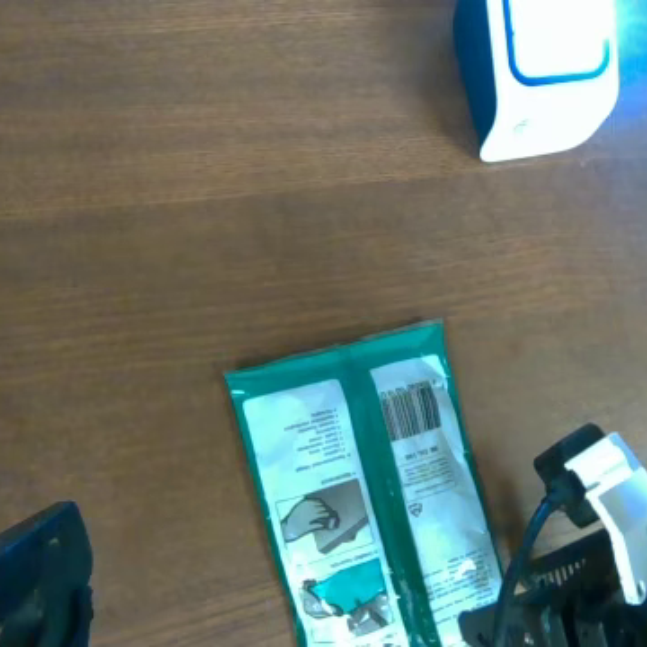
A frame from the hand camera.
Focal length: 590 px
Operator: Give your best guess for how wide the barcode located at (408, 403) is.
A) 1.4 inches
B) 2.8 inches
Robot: A)
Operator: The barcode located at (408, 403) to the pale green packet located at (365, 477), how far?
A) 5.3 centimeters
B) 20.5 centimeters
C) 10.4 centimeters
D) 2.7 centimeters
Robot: A)
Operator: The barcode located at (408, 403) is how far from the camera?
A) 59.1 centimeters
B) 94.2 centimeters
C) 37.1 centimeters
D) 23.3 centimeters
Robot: C)
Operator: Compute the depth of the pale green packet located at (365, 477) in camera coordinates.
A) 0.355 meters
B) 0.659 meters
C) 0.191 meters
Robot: A)
